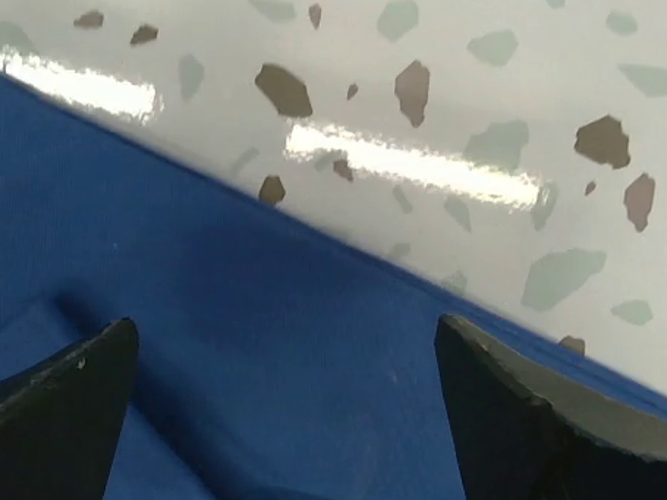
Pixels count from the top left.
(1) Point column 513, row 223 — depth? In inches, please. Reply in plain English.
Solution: From the viewpoint of this photo, point column 513, row 223 is 7.9 inches away.
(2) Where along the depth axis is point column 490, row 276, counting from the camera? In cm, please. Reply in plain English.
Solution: The z-distance from the camera to point column 490, row 276 is 20.3 centimetres.
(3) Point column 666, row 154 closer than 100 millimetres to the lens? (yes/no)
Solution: No
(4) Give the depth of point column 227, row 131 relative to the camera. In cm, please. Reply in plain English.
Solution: From the lens, point column 227, row 131 is about 18.0 centimetres away.
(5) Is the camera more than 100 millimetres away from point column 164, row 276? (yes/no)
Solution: Yes
